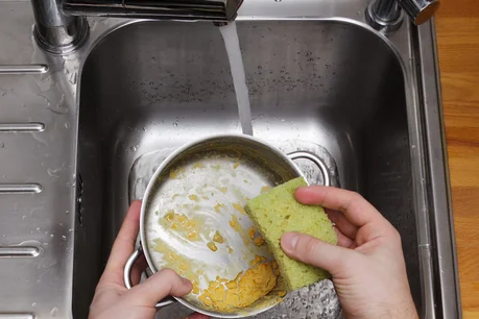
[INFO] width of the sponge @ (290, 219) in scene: 59 millimeters
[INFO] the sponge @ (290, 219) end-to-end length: 92 millimeters
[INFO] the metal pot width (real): 168 millimeters
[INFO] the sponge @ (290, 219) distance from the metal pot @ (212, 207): 120 millimeters
